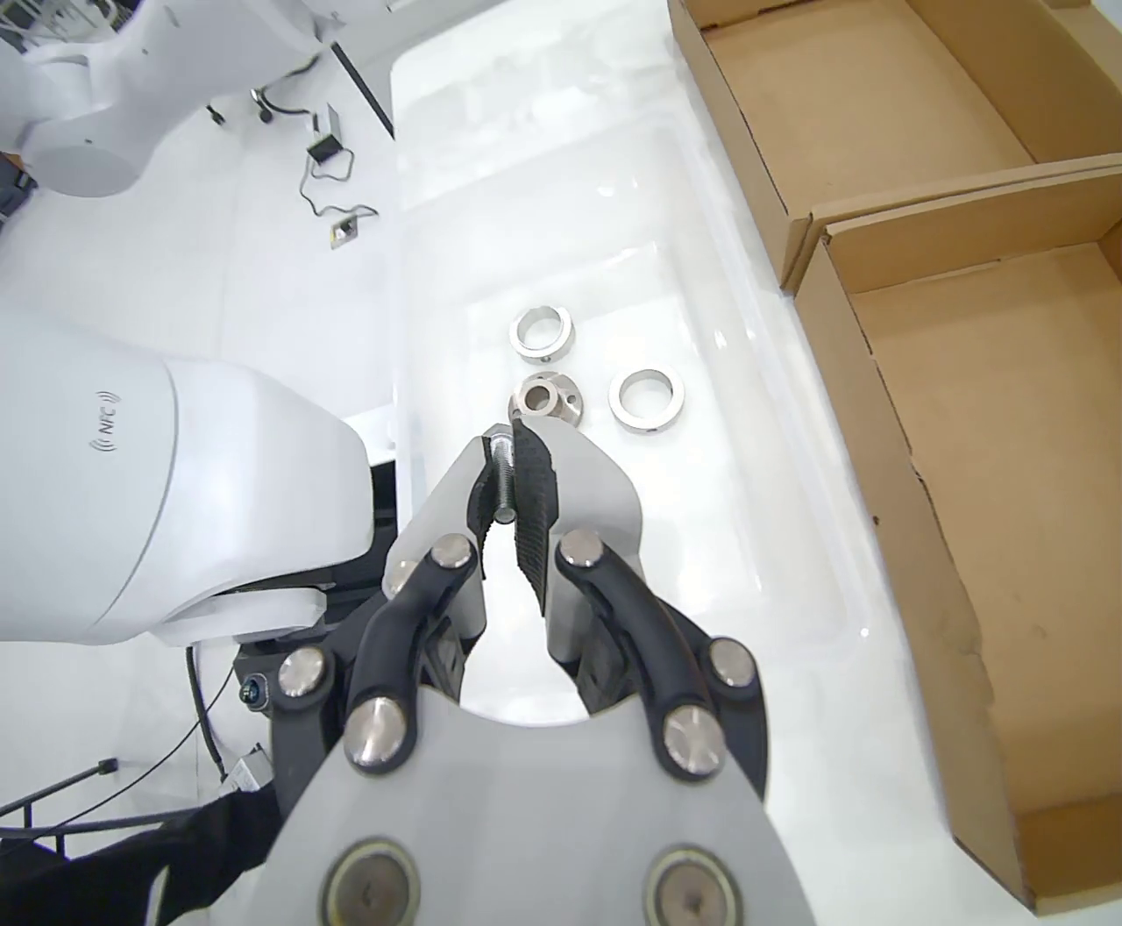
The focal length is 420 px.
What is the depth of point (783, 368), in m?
0.27
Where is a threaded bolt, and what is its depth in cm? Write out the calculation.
Pixel: (500, 442)
Edge pixels: (500, 433), (505, 523)
Span in pixels = sqrt((505 - 500)^2 + (523 - 433)^2) = 90 px
Physical span ≈ 2.7 cm
Depth = focal length * physical span / span in pixels = 420 * 2.7 / 90 = 12.6 cm
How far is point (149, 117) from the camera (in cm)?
33.6
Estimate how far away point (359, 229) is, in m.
1.39
